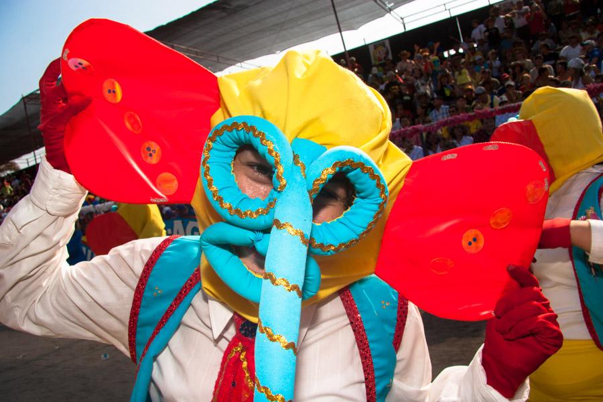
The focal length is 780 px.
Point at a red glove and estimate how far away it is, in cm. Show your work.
Pixel: (519, 335)
Endpoints: (503, 395), (534, 276)
Apparent size = sqrt((534 - 503)**2 + (395 - 276)**2) = 123 px
Physical size ~ 11.3 cm
Distance = focal length * physical size / apparent size = 780 * 11.3 / 123 = 71.7 cm
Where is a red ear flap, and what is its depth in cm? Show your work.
Pixel: (136, 114)
Endpoints: (104, 19), (165, 202)
Apparent size = sqrt((165 - 104)**2 + (202 - 19)**2) = 193 px
Physical size ~ 19.3 cm
Distance = focal length * physical size / apparent size = 780 * 19.3 / 193 = 78.0 cm
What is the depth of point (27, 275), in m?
0.785
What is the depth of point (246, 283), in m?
0.623
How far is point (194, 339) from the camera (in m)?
0.760
